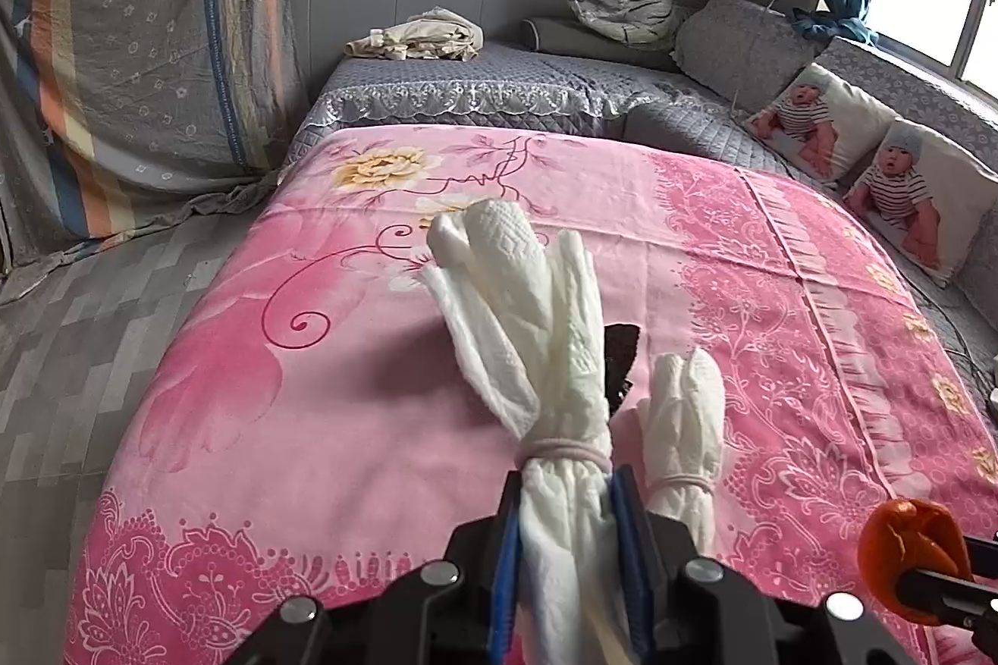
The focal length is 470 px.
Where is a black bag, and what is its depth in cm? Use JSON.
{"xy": [622, 359], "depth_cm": 27.9}
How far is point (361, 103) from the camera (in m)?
1.04
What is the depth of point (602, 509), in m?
0.11
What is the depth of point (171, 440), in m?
0.20
